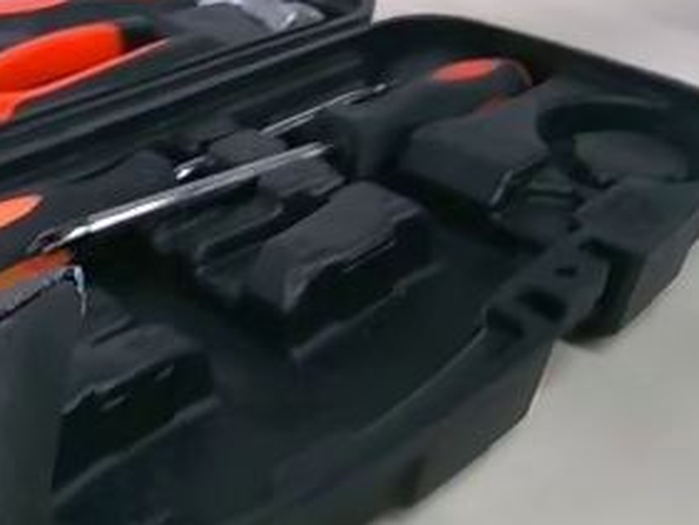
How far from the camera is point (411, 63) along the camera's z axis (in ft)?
1.106

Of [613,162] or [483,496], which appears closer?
[483,496]

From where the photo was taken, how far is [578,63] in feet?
1.039

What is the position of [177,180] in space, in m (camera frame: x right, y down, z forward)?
(-0.044, -0.021, 0.252)

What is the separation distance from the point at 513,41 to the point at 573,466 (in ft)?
0.577

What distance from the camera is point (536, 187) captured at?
0.856 feet

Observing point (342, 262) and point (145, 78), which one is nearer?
point (342, 262)

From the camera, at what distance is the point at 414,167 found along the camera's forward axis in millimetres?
269

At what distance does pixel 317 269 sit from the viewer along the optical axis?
219 millimetres

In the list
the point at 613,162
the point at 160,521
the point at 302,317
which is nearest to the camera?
the point at 160,521

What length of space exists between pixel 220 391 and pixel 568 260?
81 mm

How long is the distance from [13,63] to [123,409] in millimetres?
155

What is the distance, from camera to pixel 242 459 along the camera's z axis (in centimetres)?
18.7

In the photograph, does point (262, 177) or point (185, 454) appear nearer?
point (185, 454)

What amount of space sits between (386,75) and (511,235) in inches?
4.07

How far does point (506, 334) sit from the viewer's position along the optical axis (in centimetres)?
19.8

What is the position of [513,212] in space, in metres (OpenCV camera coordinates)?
(0.042, -0.013, 0.253)

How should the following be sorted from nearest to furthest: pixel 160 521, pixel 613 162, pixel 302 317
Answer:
pixel 160 521, pixel 302 317, pixel 613 162

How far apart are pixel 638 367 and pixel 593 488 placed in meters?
0.042

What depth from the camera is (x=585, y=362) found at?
0.226 m

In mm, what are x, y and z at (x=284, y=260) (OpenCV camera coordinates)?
(-14, -1, 221)

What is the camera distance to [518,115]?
0.944 feet

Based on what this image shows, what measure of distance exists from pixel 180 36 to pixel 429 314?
156 mm
